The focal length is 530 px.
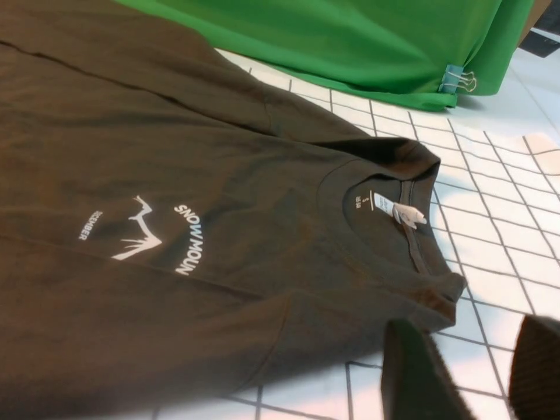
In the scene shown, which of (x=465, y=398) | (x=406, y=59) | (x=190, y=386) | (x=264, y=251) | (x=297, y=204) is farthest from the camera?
(x=406, y=59)

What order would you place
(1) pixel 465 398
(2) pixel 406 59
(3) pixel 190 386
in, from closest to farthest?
(3) pixel 190 386 → (1) pixel 465 398 → (2) pixel 406 59

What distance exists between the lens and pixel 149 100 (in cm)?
48.9

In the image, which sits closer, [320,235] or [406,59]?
[320,235]

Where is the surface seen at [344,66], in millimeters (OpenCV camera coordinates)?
(80, -177, 659)

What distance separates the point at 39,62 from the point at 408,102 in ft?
1.386

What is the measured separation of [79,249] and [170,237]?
0.057 meters

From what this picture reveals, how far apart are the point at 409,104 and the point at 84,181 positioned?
43.9cm

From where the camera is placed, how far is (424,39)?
0.625 meters

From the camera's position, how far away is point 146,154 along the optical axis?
0.417 metres

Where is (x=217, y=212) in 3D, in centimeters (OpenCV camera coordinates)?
(-4.5, 0.2, 38.2)

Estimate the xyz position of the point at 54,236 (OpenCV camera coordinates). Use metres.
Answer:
(-0.135, 0.016, 0.317)

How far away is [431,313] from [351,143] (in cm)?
22.7

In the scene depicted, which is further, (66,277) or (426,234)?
(426,234)

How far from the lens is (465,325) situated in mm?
363

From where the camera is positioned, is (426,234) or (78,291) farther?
(426,234)

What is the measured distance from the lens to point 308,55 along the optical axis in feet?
2.151

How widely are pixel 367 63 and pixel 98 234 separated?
43.8cm

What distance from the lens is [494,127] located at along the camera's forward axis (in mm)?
700

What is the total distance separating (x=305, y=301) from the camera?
1.020ft

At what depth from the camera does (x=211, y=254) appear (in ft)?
1.132

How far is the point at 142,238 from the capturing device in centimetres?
33.6

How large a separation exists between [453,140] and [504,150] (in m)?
0.071
